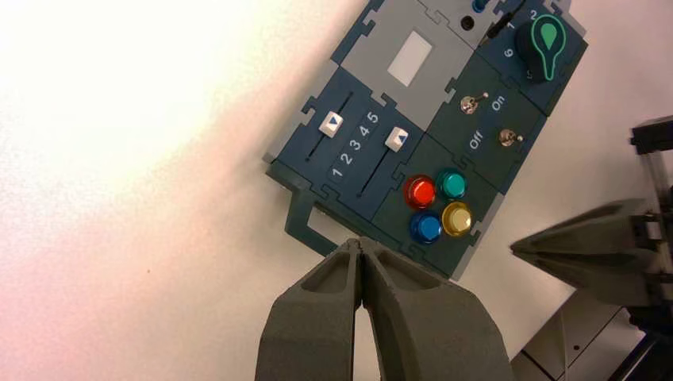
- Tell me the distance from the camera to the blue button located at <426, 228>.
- The depth is 31.2 cm.
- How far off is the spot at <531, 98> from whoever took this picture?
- Looks like 35.3 cm.
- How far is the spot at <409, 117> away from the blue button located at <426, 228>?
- Approximately 10.3 cm.
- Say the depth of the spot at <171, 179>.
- About 34.3 cm from the camera.
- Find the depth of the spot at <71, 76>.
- It's 31.9 cm away.
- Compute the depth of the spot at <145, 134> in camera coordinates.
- The spot at <145, 134> sits about 33.7 cm away.
